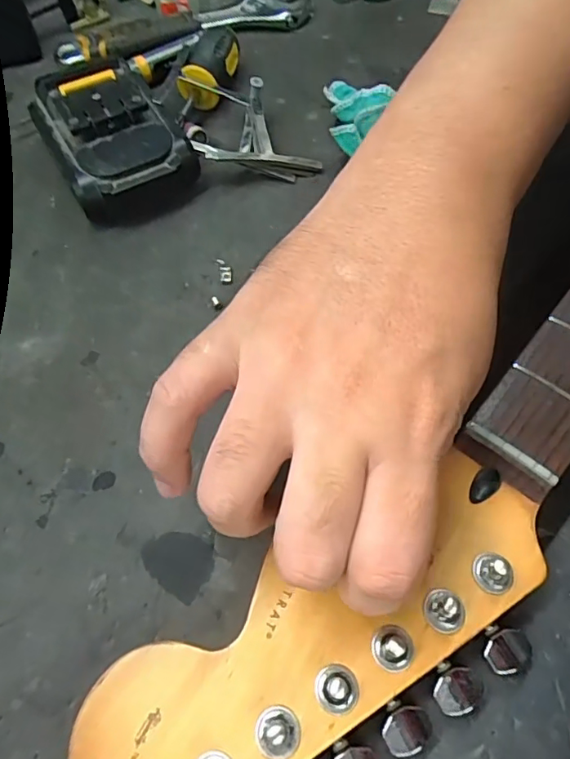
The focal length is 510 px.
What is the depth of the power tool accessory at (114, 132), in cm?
31.2
